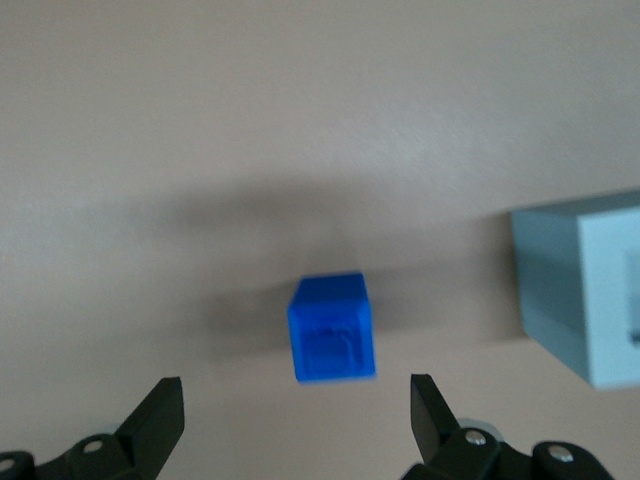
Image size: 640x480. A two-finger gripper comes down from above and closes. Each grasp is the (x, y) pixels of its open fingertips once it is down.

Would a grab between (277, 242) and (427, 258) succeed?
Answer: No

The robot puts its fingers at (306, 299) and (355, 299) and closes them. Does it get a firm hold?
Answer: No

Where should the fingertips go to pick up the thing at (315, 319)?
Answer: [[278, 328], [388, 318]]

